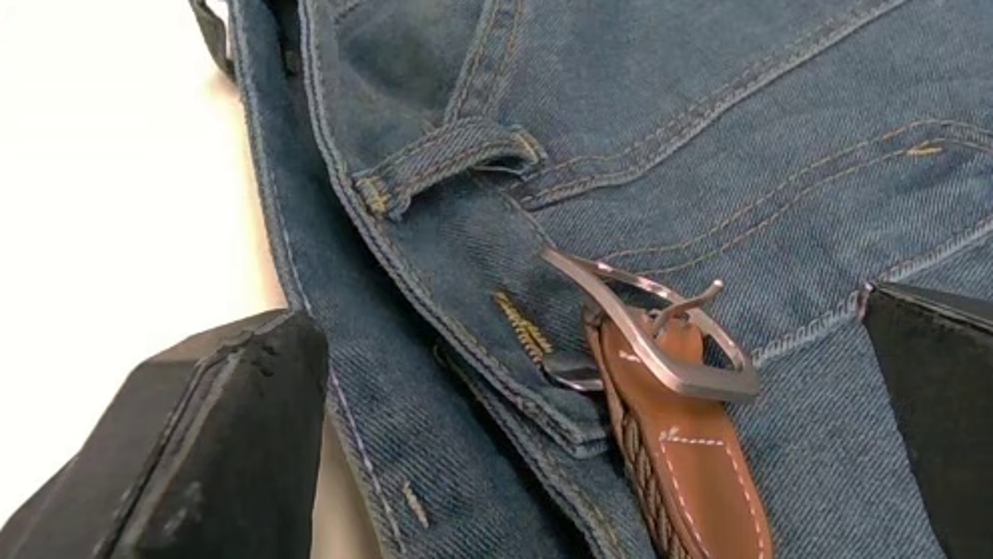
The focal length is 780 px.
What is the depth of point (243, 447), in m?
0.070
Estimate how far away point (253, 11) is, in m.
0.209
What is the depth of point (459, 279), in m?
0.180
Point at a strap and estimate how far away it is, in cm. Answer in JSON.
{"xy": [679, 445], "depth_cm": 13.8}
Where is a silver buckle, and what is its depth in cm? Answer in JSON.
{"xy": [705, 381], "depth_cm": 14.4}
